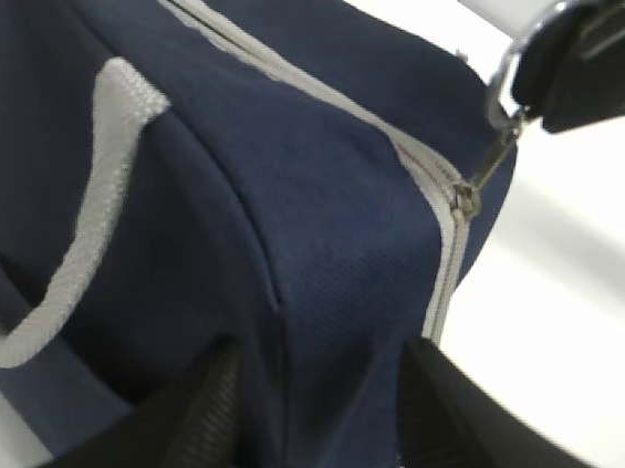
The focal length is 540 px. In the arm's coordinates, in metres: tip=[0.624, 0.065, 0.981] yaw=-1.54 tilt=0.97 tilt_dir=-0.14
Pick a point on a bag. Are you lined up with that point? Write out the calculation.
Bag: at (239, 221)
Where the gripper would land if it went straight down: (325, 391)
Gap right in the image ≈ -0.024 m
Gap up in the image ≈ 0.022 m
Image right, in the arm's axes = (cos(yaw), sin(yaw)) = (cos(-1.54), sin(-1.54)) = (0.031, -1.000)
Image up, in the arm's axes = (-sin(yaw), cos(yaw)) = (1.000, 0.031)
Move = gap right × image right + gap up × image up = -0.024 × (0.031, -1.000) + 0.022 × (1.000, 0.031) = (0.021, 0.025) m
Target = tip + move = (0.624, 0.065) + (0.021, 0.025) = (0.645, 0.090) m
Distance to move = √(0.021² + 0.025²) = 0.033 m
Lined up (within 0.02 m)? 0.033 ≥ 0.02, so no
